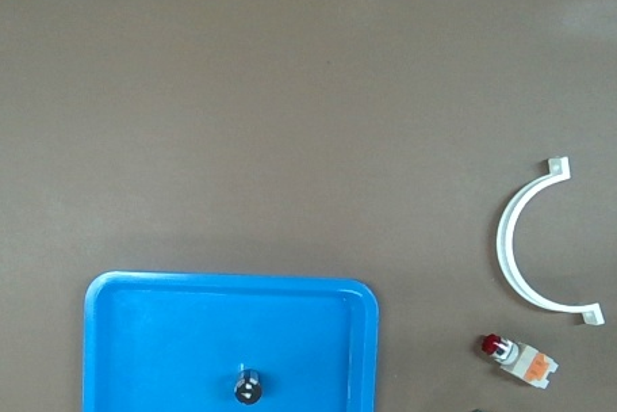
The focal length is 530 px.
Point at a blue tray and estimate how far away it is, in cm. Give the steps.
Location: (171, 338)
Opposite edges: (82, 382), (373, 395)
Span in pixels = √((373 − 82)² + (395 − 382)²) = 291 px
Physical span ≈ 33.7 cm
Distance from the camera = focal length × physical span ÷ span in pixels = 530 × 33.7 ÷ 291 = 61.4 cm
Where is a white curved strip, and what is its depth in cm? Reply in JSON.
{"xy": [558, 166], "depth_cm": 59.6}
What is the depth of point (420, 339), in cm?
62.5
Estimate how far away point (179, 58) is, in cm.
61.8
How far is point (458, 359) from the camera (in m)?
0.626
